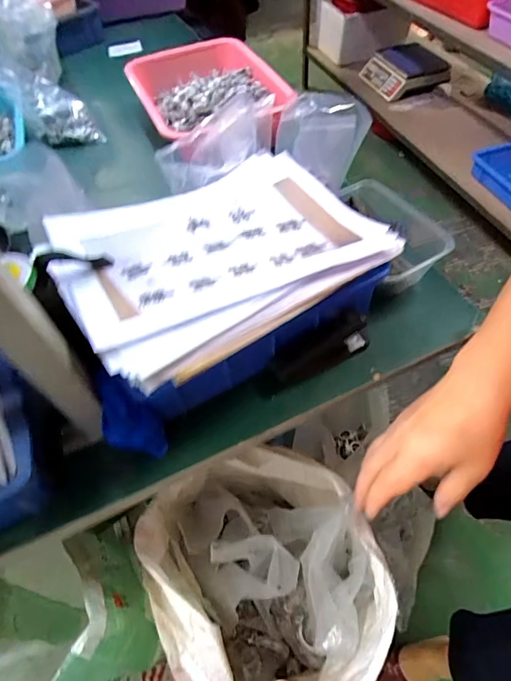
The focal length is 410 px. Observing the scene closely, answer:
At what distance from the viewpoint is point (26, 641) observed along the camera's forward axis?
54.8cm

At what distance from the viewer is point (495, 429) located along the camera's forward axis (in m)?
0.292

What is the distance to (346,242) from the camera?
0.411 meters

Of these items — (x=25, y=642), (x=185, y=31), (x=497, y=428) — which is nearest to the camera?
(x=497, y=428)

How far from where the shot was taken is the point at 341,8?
5.139ft

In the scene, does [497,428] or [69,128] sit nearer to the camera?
[497,428]

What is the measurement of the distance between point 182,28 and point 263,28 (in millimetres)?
1308

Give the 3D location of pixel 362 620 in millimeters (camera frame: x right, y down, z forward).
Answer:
(146, 383, 543)

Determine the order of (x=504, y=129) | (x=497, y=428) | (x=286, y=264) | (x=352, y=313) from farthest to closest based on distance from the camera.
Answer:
(x=504, y=129)
(x=352, y=313)
(x=286, y=264)
(x=497, y=428)

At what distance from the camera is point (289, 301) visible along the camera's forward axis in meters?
0.362

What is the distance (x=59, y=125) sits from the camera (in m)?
0.774

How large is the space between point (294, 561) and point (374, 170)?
5.507ft

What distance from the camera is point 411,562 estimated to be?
2.605 feet

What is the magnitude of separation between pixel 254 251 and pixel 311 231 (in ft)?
0.232

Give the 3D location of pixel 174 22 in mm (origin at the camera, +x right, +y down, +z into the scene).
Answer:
(-229, -902, 1172)

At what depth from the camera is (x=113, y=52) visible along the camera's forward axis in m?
1.041

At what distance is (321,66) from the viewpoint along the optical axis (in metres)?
1.952

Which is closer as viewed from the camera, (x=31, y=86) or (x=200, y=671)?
(x=200, y=671)

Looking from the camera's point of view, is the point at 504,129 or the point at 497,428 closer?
the point at 497,428

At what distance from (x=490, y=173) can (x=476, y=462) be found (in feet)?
4.377

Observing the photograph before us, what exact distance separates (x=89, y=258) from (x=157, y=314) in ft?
0.379

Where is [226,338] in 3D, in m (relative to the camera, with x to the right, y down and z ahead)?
(-0.024, -0.001, 0.335)

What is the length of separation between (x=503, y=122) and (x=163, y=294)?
1.695m
